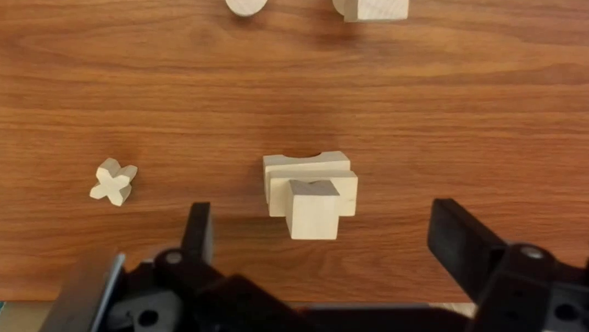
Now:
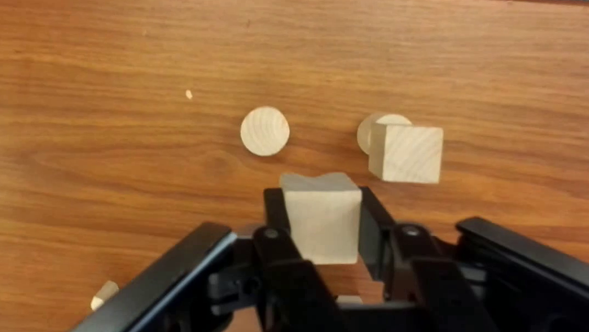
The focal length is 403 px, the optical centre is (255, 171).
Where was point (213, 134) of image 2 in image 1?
[196, 4]
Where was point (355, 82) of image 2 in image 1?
out of view
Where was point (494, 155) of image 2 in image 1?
[456, 7]
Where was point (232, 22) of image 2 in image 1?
out of view
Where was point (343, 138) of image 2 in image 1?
[320, 1]
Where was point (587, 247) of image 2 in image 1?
[536, 89]
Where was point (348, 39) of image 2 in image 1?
out of view
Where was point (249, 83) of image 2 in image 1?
out of view
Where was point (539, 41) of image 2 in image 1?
out of view
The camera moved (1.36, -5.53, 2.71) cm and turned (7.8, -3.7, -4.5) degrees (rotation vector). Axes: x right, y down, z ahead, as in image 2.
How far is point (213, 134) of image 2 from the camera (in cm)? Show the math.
Match in image 1: (196, 4)
Lens distortion: small
Without the rotation = (196, 4) rotated by (-7.8, 3.7, 4.5) degrees = (235, 63)
Disparity in y = 63 - 134 = -71 px
Pixels from centre = 63 - 171 = -108 px
Depth = (focal length * move down - pixels from centre * move ahead) / disparity = (403 * (-5.53) - (-108) * 2.71) / (-71) = (-2228.59 - (-292.68)) / (-71) = -1935.91 / (-71) = 27.3 cm
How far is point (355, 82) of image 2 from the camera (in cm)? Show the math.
Match in image 1: out of view, so can't triangulate
Estimated depth ≈ 26.6 cm
